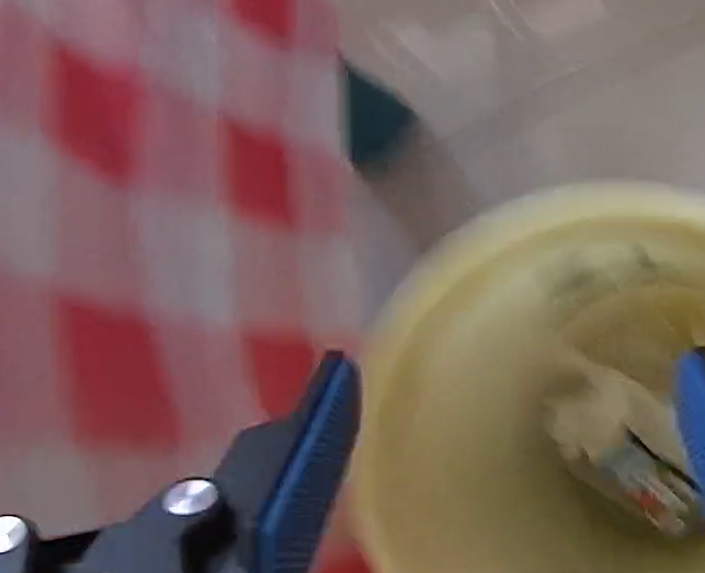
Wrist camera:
Checking: how far is pixel column 576, row 220 from my camera right now? Report lengths in millimetres.
248 mm.
Checking: how far is pixel column 661, row 553 from my camera right now? Report lengths in millimetres.
357 mm.
Checking: how far is pixel column 548, row 570 from my camera right now? Report lengths in millimetres.
324 mm.
Checking: how far is pixel column 492, row 9 from my camera right now? Report lengths in millimetres.
573 mm.
Checking: how far is pixel column 542, row 232 from my camera right now? Report lengths in millimetres.
256 mm.
Checking: how far is pixel column 77, row 317 from my camera right now? Report lengths in millimetres.
232 mm.
